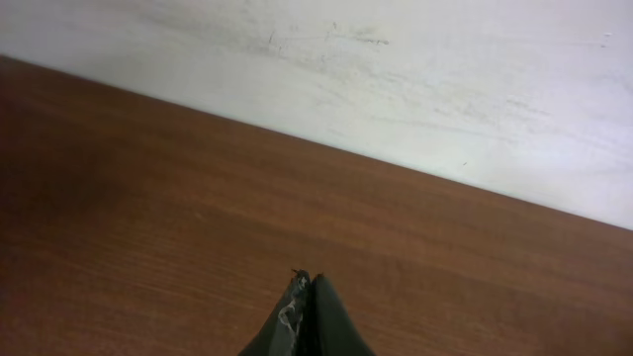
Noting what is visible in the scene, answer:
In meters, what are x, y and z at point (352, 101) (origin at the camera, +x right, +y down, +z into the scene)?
(0.045, -0.099, 0.413)

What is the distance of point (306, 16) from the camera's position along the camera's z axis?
0.342m

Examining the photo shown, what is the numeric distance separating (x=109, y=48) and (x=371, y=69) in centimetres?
34.6

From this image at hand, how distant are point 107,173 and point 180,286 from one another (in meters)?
0.173

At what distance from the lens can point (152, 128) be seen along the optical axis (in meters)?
0.437

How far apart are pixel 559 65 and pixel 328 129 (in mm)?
270

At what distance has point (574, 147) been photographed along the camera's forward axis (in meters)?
0.398

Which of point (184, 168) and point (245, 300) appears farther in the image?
point (184, 168)

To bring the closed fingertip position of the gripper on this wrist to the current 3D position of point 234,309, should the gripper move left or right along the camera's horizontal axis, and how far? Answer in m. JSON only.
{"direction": "left", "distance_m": 0.082}

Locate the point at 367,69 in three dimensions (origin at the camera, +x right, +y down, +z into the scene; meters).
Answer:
(0.059, -0.128, 0.375)

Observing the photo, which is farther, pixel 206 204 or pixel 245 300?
pixel 206 204

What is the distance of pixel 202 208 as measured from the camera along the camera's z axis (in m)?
0.380

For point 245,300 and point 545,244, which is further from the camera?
point 545,244

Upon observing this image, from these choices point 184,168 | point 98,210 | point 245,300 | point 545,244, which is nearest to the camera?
point 245,300

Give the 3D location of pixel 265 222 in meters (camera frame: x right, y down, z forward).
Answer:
(-0.062, 0.053, 0.383)

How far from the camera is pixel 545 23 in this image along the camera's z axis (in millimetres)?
301

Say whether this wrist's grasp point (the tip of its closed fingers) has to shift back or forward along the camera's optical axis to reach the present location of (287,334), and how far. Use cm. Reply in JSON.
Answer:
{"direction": "back", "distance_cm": 3.4}

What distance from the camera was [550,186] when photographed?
1.483ft

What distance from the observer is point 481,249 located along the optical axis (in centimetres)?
41.3

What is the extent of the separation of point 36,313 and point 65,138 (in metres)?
0.217

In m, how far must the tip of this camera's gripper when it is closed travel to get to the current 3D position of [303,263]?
0.274

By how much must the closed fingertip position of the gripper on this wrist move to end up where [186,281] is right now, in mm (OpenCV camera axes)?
(-133, 72, 233)

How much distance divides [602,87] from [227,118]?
0.454 meters

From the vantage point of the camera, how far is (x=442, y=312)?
356 mm

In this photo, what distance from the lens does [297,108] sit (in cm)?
43.9

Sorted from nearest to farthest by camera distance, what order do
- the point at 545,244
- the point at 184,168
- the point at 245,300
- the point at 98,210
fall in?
the point at 245,300 → the point at 98,210 → the point at 184,168 → the point at 545,244

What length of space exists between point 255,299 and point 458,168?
33.0 cm
